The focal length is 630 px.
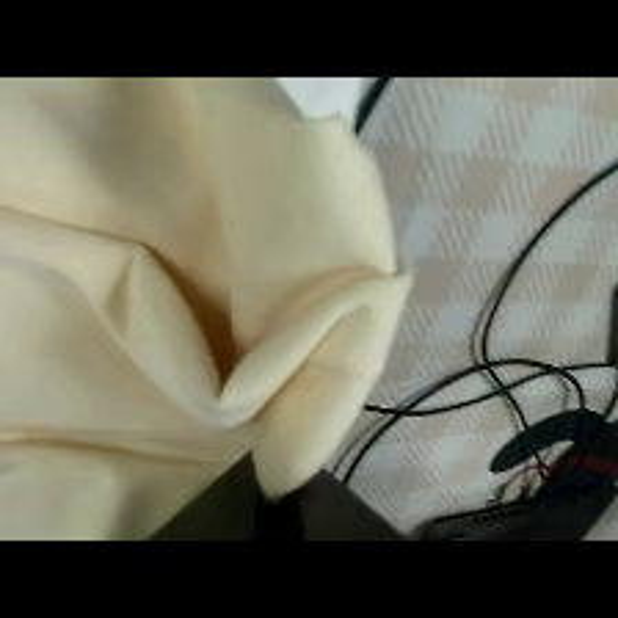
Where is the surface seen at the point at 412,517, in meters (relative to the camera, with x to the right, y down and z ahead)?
(0.140, 0.168, 0.614)

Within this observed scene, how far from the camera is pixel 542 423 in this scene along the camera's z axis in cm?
62.7

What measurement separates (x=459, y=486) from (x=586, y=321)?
196 millimetres

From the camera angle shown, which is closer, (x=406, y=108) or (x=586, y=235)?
(x=406, y=108)

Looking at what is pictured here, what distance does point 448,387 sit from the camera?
53.2 centimetres

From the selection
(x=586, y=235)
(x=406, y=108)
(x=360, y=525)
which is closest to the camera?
(x=360, y=525)

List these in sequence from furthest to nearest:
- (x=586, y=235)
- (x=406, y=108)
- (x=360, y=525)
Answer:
(x=586, y=235) > (x=406, y=108) > (x=360, y=525)

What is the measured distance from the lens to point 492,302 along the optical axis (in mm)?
494

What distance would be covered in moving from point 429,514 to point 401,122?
1.310 feet

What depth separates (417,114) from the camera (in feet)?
1.219

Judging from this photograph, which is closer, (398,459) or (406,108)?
(406,108)

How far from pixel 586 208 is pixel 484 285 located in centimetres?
9.7

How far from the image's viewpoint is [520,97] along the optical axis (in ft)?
1.301

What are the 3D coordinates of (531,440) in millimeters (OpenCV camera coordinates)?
(263, 96, 634)

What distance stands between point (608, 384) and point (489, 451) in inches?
5.51

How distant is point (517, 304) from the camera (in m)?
0.510

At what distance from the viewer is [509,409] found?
0.589 m

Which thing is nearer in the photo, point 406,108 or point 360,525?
point 360,525

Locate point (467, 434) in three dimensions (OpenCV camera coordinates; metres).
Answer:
(0.182, 0.083, 0.578)

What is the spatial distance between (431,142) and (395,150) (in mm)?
26

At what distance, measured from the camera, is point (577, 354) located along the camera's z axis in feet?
1.946

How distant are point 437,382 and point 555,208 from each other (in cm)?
16.0

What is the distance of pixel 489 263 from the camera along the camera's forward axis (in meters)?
0.469
